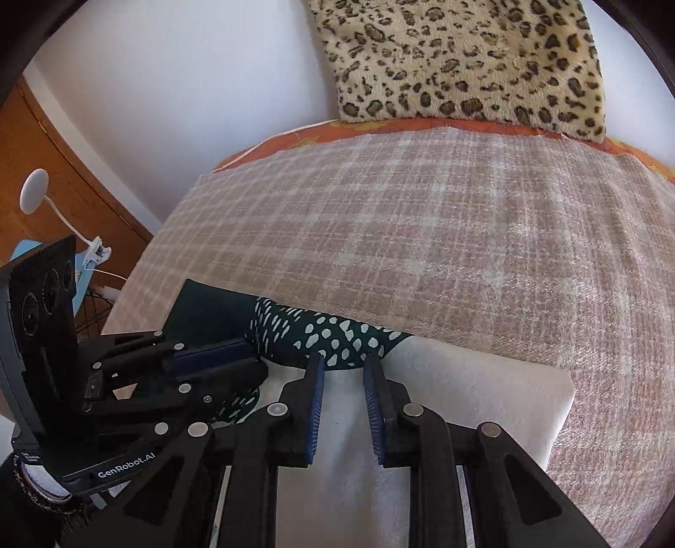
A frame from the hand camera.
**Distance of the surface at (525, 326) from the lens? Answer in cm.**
It's 11.2 centimeters away.

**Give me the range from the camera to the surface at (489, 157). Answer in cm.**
I'd say 17.8 centimeters.

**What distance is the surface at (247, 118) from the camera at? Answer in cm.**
48.0 centimeters, roughly.

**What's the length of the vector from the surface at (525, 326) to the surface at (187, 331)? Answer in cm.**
It's about 25.2 centimeters.

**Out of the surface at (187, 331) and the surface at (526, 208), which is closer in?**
The nearer one is the surface at (526, 208).

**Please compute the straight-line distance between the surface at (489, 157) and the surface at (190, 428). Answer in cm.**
Roughly 26.6 centimeters.

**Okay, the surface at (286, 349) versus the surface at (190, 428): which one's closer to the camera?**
That's the surface at (190, 428).

